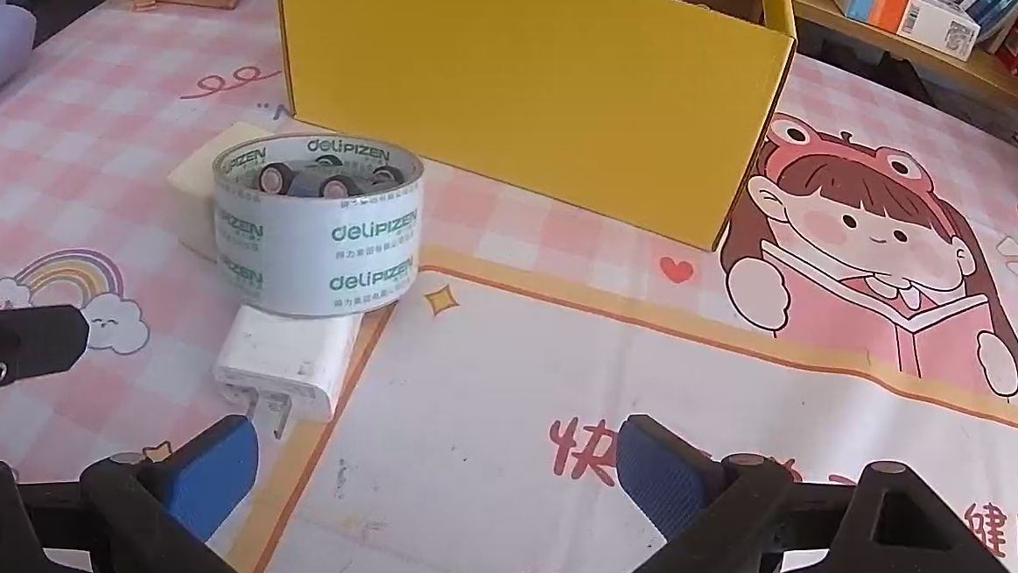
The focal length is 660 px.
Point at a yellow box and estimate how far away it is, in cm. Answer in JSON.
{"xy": [608, 71], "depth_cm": 26.0}
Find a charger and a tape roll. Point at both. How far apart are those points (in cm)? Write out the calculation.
Charger: pixel (277, 367), depth ≈ 21.8 cm
Tape roll: pixel (306, 257), depth ≈ 22.1 cm
Offset across the image ≈ 3.9 cm
Depth offset = 22.1 − 21.8 = 0.3 cm
Total distance = √(offset across the image² + depth offset²) = √(3.9² + 0.3²) = 3.9 cm
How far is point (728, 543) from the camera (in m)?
0.066
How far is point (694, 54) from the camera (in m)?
0.237
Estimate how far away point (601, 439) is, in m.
0.232
